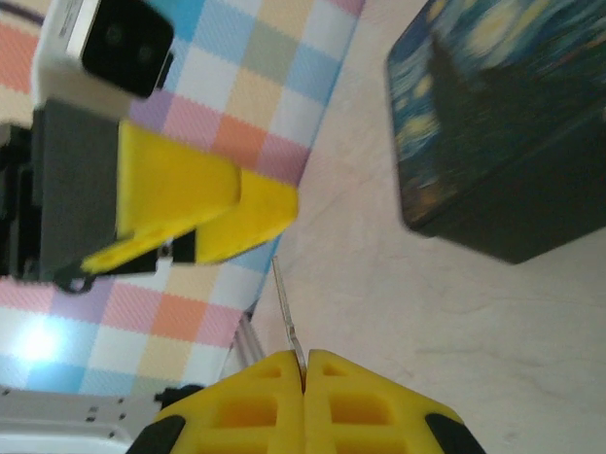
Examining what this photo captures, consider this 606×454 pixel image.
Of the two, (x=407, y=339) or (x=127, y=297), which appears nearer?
(x=407, y=339)

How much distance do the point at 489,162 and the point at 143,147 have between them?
0.490 ft

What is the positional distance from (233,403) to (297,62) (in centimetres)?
72.4

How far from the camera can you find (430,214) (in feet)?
0.67

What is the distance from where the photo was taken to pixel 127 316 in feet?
2.30

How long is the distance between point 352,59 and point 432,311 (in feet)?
1.56

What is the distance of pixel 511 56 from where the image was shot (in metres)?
0.19

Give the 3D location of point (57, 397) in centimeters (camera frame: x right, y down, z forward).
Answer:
(-25.5, 17.7, 38.9)

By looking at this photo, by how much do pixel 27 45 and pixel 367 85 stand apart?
0.51 m

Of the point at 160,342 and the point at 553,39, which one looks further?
the point at 160,342

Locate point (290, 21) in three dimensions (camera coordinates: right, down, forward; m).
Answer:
(-0.023, -0.373, 0.692)

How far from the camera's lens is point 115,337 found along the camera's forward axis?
2.303 feet

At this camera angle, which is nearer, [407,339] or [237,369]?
[407,339]

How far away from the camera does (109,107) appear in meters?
0.18

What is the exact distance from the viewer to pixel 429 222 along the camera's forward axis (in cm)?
20.7

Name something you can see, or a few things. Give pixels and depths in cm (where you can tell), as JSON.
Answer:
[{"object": "box", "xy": [516, 130], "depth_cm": 16.9}, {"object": "key", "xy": [285, 306]}]

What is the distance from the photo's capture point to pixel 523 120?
16.7 cm

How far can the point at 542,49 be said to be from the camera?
0.559 feet
